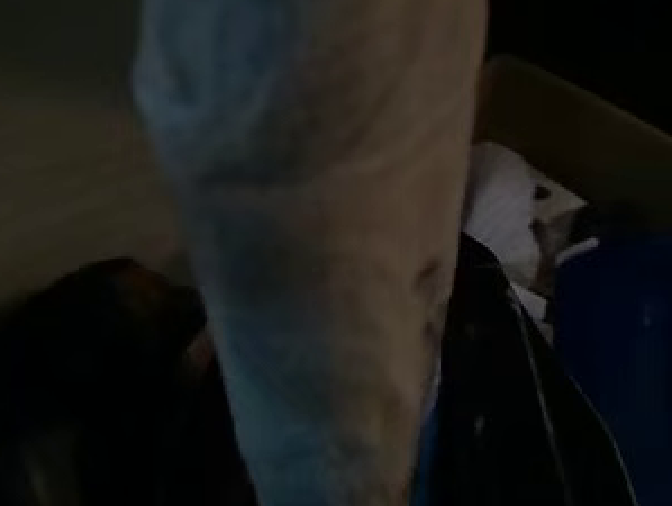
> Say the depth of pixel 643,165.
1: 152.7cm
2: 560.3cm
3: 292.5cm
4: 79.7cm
4
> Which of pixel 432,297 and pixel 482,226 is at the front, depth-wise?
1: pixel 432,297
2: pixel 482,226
1
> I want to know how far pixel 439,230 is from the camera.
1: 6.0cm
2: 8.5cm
1
